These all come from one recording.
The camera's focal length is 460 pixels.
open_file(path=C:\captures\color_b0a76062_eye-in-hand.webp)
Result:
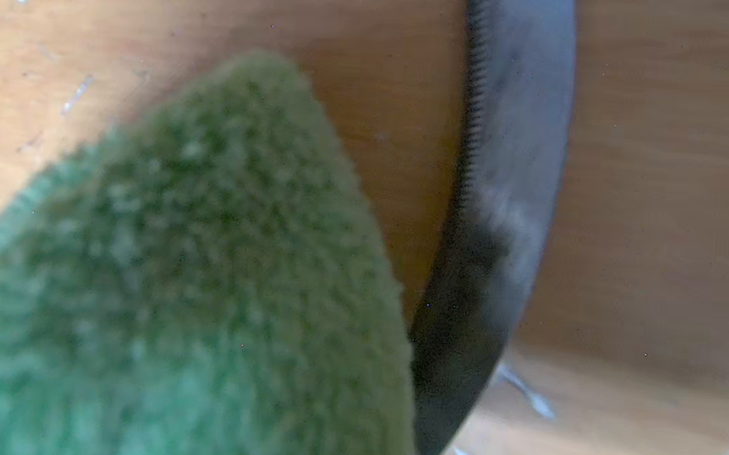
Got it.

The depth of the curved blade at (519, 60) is 0.080 m.
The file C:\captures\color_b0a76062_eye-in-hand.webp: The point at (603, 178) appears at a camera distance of 0.089 m.
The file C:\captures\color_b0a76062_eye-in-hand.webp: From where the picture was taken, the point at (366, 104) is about 0.088 m away.
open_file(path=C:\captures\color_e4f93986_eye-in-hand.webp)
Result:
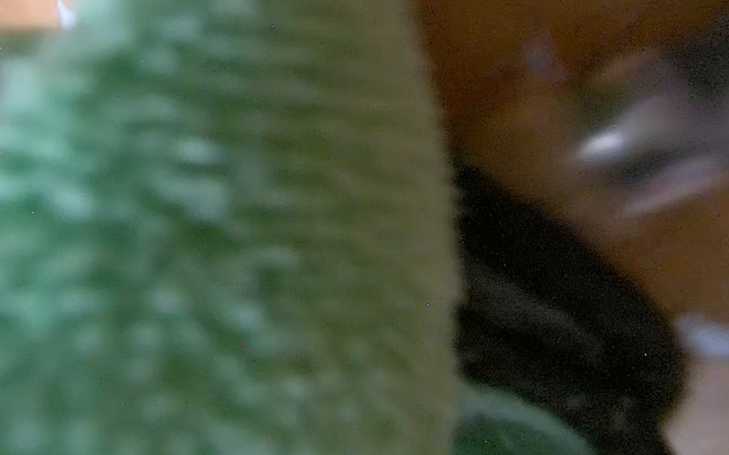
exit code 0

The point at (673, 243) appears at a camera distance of 0.072 m.
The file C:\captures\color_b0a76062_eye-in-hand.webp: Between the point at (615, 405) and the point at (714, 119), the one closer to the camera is the point at (714, 119).
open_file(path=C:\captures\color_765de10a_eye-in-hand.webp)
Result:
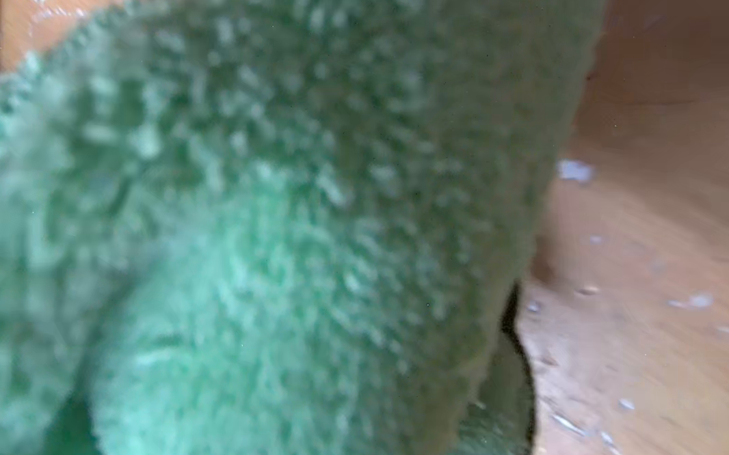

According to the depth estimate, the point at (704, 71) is 0.123 m from the camera.
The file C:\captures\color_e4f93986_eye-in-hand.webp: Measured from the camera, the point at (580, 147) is 0.070 m away.
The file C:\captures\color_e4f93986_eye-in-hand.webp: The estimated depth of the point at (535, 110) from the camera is 0.070 m.
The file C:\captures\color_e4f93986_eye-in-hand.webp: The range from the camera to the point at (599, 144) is 0.069 m.
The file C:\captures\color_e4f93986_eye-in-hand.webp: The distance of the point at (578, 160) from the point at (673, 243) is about 0.015 m.
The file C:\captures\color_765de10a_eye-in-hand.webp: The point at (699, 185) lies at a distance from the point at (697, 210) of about 0.006 m.
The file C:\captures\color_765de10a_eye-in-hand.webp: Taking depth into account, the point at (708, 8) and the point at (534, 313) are 0.082 m apart.
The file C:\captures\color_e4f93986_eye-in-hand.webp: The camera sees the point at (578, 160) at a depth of 0.071 m.
